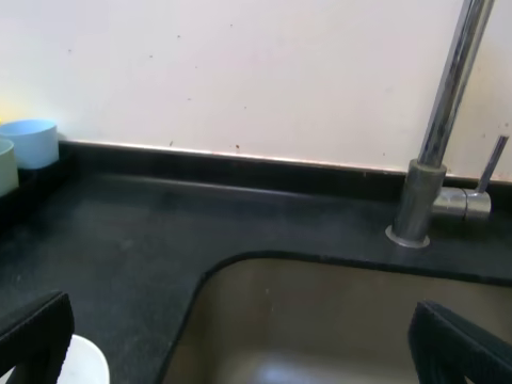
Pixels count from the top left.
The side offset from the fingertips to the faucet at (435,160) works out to 0.20 m right.
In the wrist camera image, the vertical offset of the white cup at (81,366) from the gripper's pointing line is 0.16 m down.
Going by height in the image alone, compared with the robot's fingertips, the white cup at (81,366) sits lower.
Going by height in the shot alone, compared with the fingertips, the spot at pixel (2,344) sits lower.
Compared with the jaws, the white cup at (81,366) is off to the left.
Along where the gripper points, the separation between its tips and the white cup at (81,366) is 0.09 m.
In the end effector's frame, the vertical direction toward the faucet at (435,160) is down.
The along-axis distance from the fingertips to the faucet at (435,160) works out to 0.27 m.
